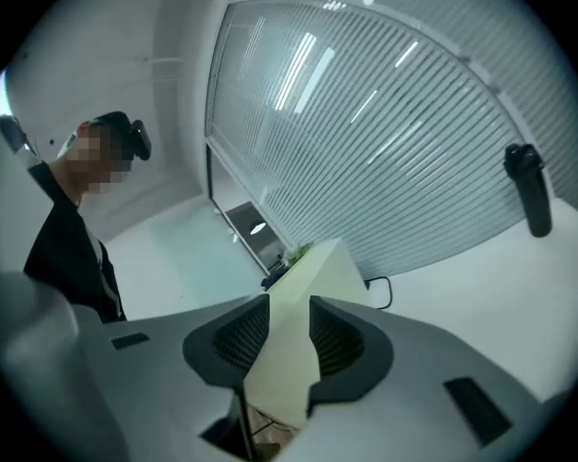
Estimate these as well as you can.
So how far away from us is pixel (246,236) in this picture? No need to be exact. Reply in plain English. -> I'd estimate 192 centimeters.
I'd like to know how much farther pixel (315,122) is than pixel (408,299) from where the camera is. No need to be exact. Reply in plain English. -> Depth difference is 12 centimeters.
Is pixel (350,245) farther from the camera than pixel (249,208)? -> no
